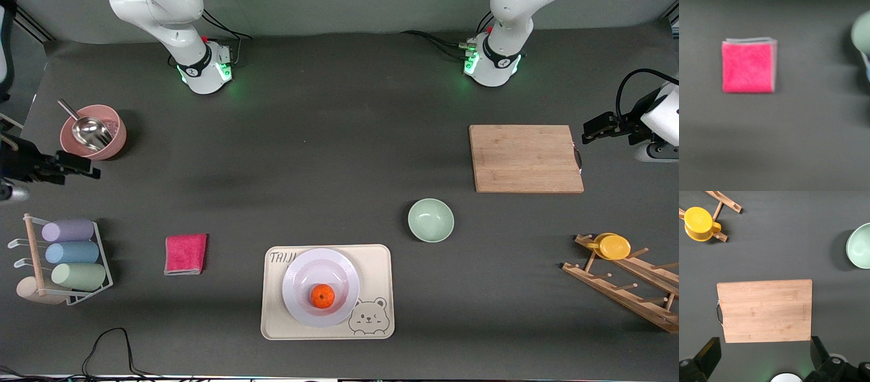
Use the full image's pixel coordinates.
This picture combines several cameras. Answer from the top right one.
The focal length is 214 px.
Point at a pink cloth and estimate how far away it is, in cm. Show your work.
Position in the image: (748, 66)
Endpoints: (749, 38), (749, 93)
Size in the image = 93 − 38 = 55 px
True size ≈ 12.2 cm
Distance from the camera = focal length × true size / size in the image = 214 × 12.2 / 55 = 47.5 cm
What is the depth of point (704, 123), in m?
0.56
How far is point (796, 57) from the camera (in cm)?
47.9
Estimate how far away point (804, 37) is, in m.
0.47
